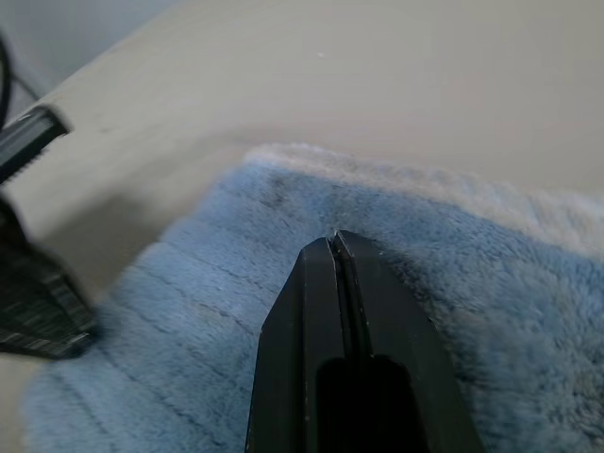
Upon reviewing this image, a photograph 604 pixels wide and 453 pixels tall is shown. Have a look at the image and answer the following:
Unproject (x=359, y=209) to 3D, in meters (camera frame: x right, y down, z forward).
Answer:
(0.017, -0.005, 0.104)

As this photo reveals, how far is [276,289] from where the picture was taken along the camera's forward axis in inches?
3.79

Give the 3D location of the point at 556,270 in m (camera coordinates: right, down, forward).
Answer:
(0.052, 0.009, 0.075)

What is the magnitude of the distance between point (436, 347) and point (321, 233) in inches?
1.93

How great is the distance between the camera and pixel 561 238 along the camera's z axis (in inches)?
3.11

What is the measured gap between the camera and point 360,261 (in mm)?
75

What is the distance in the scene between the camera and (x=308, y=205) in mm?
110

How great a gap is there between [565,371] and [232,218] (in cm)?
9.1

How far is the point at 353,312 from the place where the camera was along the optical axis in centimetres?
6.7

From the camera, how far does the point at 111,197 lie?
0.231 m

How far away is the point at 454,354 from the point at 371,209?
43mm

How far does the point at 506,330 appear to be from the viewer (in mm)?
71

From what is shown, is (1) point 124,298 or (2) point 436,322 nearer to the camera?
(2) point 436,322

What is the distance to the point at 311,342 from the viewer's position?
0.061 metres

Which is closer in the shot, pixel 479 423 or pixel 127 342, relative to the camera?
pixel 479 423

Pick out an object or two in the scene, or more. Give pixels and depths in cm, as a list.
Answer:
- towel [490,282]: 7.8 cm
